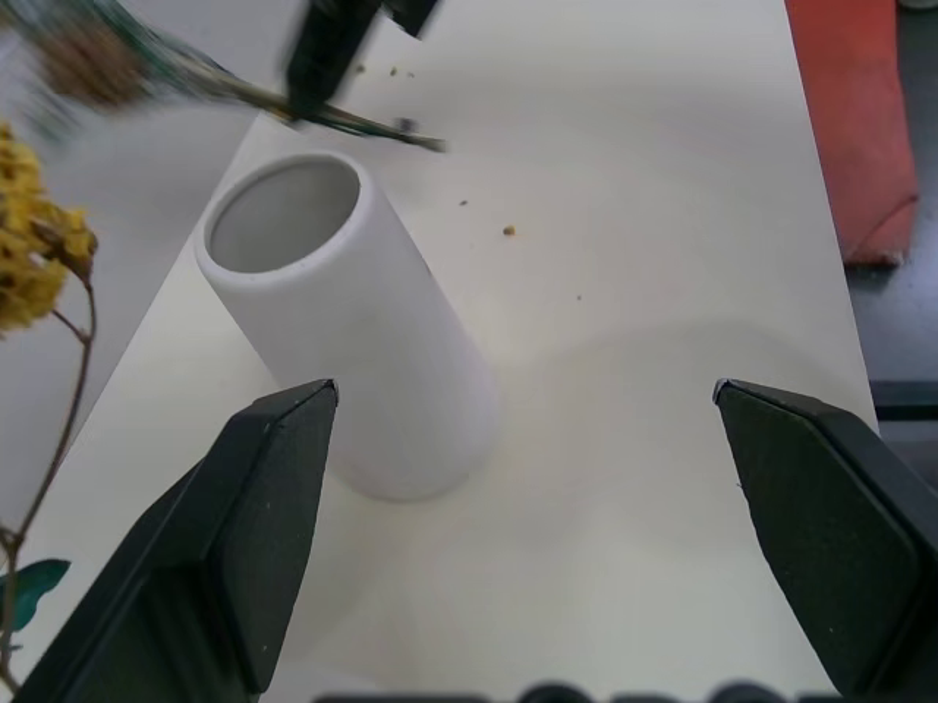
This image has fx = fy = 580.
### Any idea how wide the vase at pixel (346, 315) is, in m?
0.063

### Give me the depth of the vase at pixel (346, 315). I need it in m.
0.172

